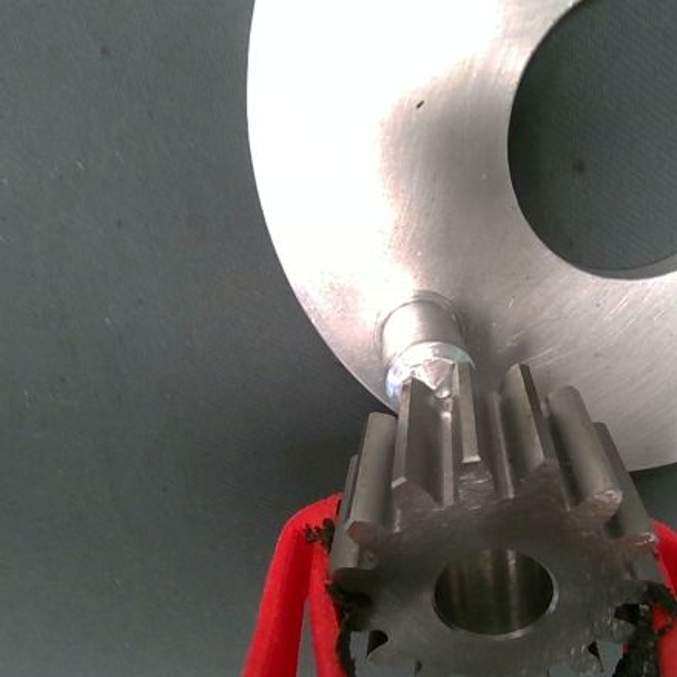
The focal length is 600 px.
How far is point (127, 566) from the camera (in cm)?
14.4
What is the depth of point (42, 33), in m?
0.101
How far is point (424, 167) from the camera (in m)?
0.106
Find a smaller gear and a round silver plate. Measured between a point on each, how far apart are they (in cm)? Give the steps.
Smaller gear: pixel (494, 538), depth ≈ 7.3 cm
Round silver plate: pixel (381, 99), depth ≈ 10.1 cm
Offset across the image ≈ 6.8 cm
Depth offset = 10.1 − 7.3 = 2.8 cm
Total distance = √(offset across the image² + depth offset²) = √(6.8² + 2.8²) = 7.4 cm
